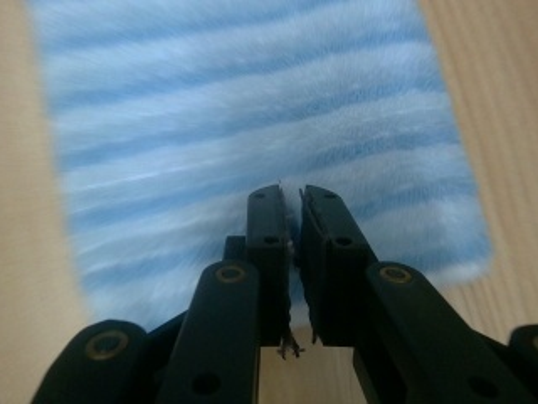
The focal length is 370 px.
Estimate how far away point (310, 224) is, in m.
0.090
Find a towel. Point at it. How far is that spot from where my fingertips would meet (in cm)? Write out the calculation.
Where the fingertips would meet: at (283, 223), depth ≈ 11.2 cm
Towel: at (253, 127), depth ≈ 14.3 cm
Ahead = object depth - fingertip depth = 14.3 - 11.2 = 3.1 cm
Right of the fingertips ≈ -1.0 cm
Down from the fingertips ≈ -3.6 cm
Total distance = sqrt(ahead^2 + right^2 + down^2) = sqrt(3.1^2 + (-1.0)^2 + (-3.6)^2) = 4.9 cm
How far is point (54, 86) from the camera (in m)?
0.136
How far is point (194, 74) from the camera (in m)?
0.142
